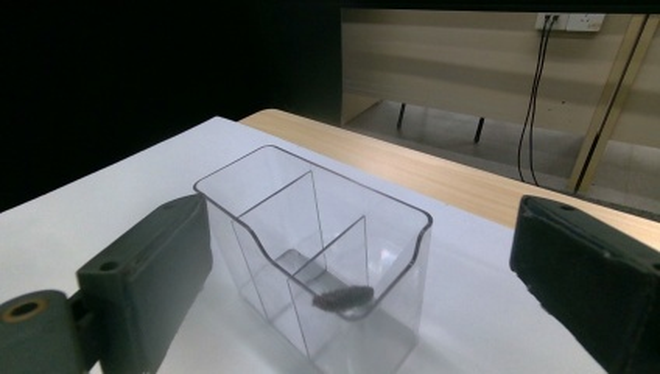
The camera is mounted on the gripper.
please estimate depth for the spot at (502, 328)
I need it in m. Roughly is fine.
0.21 m

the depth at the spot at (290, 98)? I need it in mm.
1099 mm

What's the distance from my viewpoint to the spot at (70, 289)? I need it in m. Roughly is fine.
0.28 m

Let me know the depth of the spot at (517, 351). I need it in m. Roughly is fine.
0.20 m

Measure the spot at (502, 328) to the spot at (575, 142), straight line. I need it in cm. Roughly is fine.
174 cm

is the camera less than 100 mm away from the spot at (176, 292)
yes

